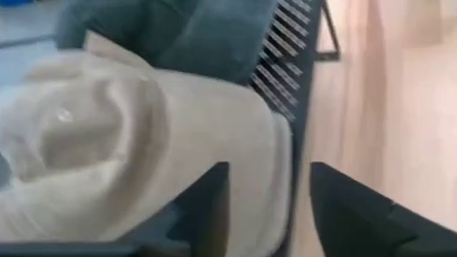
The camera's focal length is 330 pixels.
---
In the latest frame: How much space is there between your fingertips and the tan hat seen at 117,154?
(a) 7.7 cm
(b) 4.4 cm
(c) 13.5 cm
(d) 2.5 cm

(c)

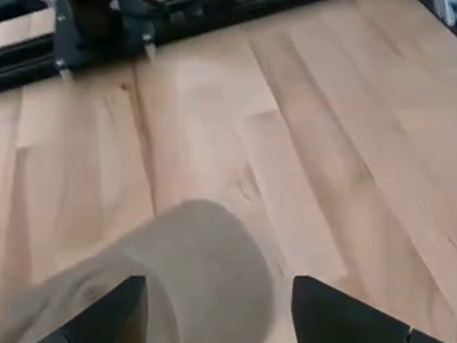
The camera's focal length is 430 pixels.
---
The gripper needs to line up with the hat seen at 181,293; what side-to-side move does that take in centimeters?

1.2 cm left.

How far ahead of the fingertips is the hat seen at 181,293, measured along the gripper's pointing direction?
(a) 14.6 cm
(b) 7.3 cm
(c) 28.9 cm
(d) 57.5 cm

(a)

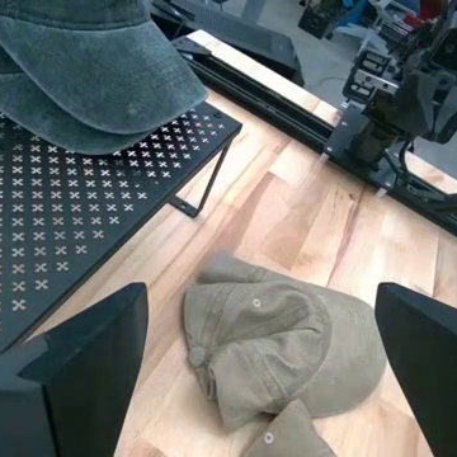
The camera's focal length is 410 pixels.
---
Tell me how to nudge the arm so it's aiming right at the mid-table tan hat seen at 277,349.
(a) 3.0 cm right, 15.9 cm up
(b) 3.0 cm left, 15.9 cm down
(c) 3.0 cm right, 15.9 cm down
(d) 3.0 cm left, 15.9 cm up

(c)

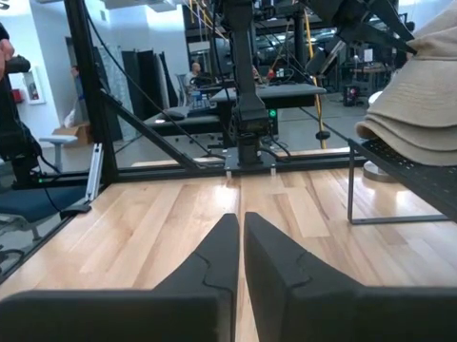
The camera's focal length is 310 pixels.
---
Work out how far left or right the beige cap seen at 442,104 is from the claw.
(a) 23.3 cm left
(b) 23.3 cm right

(b)

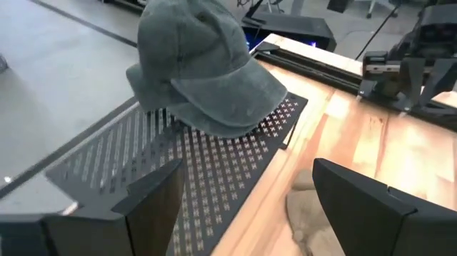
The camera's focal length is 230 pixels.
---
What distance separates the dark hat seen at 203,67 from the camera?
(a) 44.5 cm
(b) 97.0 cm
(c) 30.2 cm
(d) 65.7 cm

(c)

